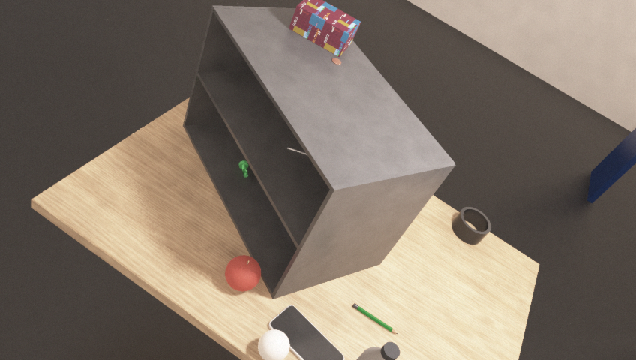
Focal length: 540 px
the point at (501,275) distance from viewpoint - 1.40 metres
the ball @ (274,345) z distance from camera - 0.98 metres
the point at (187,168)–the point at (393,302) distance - 0.57 metres
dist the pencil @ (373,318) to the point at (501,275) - 0.44 metres
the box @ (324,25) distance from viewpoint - 1.14 metres
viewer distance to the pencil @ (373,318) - 1.16 metres
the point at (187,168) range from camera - 1.27 metres
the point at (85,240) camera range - 1.06 metres
